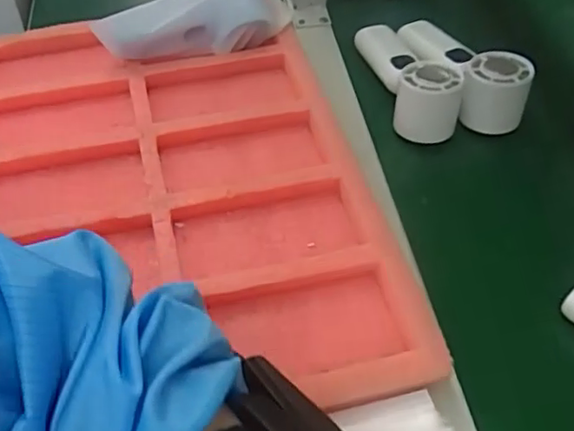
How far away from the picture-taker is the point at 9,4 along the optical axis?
646 mm

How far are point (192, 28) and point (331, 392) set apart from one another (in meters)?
0.351

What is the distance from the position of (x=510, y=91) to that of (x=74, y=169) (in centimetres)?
38.2

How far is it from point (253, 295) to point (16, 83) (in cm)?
31.4

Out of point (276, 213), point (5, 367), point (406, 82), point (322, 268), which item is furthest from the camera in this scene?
point (406, 82)

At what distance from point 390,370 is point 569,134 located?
0.483 meters

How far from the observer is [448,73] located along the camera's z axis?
533mm

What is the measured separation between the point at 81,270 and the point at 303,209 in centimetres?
21.9

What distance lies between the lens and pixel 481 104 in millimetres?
539

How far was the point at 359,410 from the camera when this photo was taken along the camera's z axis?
0.389 meters

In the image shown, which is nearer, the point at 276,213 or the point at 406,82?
the point at 276,213

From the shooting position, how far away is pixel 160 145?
0.502m

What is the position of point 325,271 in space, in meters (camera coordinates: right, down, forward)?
(0.025, 0.039, 0.431)

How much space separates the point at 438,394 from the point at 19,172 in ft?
1.193

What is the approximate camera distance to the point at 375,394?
387 millimetres

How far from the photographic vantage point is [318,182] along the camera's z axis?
486mm

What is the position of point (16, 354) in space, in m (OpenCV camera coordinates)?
(-0.129, 0.066, 0.270)

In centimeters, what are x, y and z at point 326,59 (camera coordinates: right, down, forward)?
(4.0, -17.2, 64.8)

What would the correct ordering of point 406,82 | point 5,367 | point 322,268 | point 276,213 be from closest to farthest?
point 5,367, point 322,268, point 276,213, point 406,82

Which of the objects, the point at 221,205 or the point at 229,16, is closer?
the point at 221,205

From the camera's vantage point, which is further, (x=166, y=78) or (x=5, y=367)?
(x=166, y=78)

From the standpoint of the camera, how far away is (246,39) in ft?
1.861

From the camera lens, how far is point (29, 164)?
1.563ft
